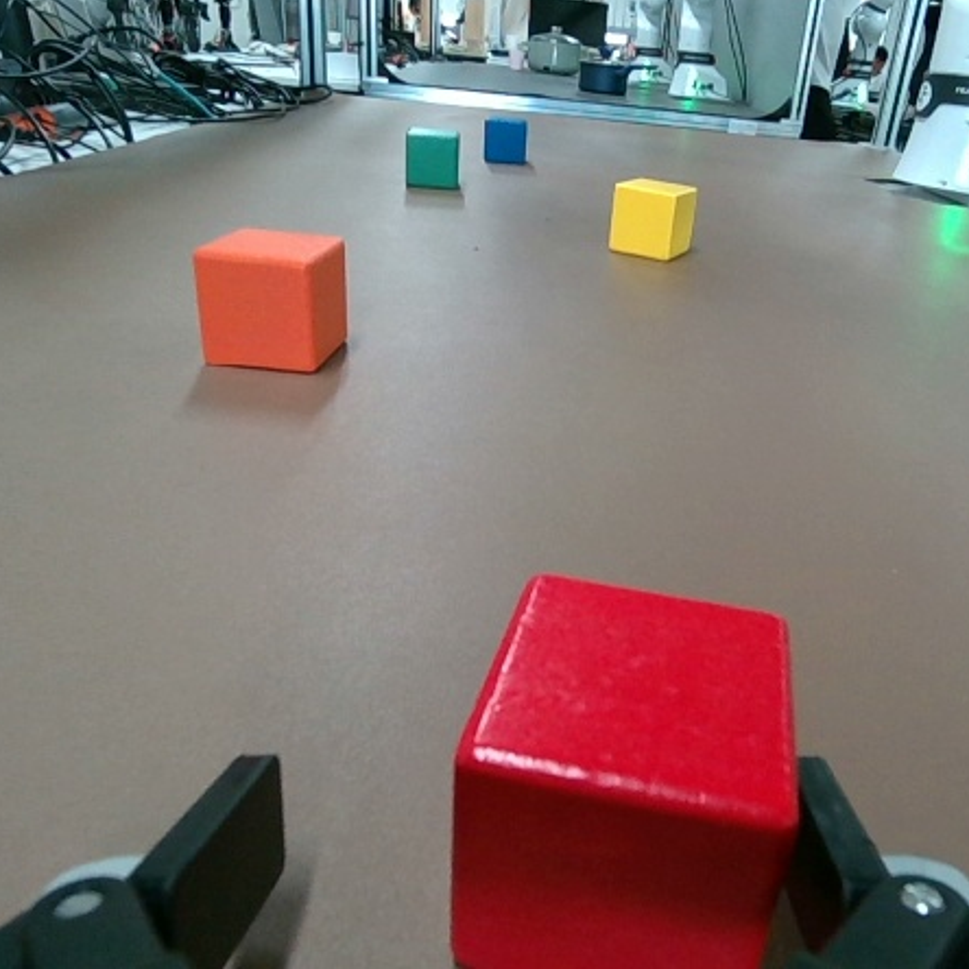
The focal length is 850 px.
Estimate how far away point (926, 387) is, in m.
0.430
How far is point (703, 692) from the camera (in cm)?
13.2
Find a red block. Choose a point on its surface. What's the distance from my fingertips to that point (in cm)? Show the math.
Where the fingertips would meet: pixel (534, 774), depth ≈ 16.4 cm
Red block: pixel (627, 773), depth ≈ 11.7 cm
Ahead = object depth − fingertip depth = 11.7 − 16.4 = -4.7 cm
Right of the fingertips ≈ 1.6 cm
Down from the fingertips ≈ -1.8 cm
Distance = √(ahead² + right² + down²) = √((-4.7)² + 1.6² + (-1.8)²) = 5.3 cm
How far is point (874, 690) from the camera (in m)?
0.213
